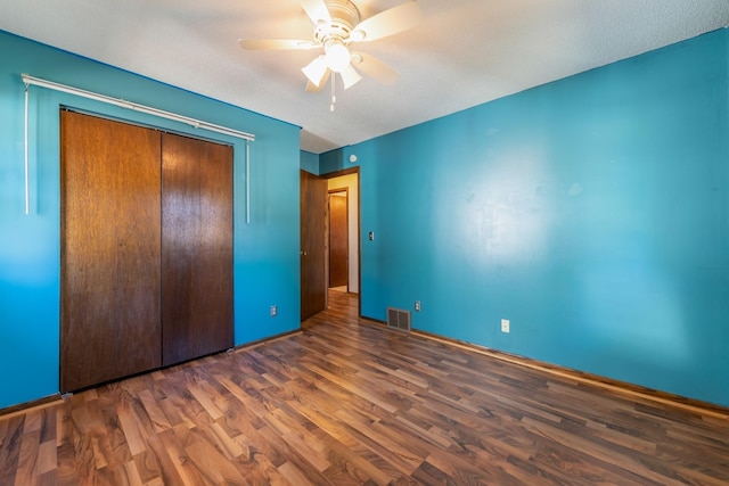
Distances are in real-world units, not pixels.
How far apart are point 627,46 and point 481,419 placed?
9.22ft

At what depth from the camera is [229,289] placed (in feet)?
9.77

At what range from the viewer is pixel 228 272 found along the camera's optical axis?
117 inches

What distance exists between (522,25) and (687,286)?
7.00 ft

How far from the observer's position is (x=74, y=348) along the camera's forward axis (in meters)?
2.16

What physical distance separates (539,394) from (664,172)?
188 centimetres

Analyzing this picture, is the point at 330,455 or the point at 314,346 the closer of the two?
the point at 330,455

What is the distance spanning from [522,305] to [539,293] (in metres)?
0.20

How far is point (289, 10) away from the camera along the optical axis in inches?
66.6

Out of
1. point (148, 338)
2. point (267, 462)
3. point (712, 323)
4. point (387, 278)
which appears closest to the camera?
point (267, 462)

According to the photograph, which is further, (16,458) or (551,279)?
(551,279)

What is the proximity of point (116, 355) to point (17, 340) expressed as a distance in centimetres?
57

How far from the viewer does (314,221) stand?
447 cm

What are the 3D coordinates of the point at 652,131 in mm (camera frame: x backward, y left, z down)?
(-2119, -2143, -832)

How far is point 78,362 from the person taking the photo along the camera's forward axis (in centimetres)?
217

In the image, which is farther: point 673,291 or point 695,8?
point 673,291

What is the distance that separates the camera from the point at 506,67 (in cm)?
229

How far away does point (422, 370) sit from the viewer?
2.57m

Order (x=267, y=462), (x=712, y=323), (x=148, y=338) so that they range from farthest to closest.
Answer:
(x=148, y=338) → (x=712, y=323) → (x=267, y=462)

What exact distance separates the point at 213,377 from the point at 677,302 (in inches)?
143

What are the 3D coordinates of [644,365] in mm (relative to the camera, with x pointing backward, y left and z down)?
(-2145, -2109, 928)

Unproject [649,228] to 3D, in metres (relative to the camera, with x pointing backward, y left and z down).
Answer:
(-2.13, -2.14, -0.11)

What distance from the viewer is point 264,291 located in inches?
129
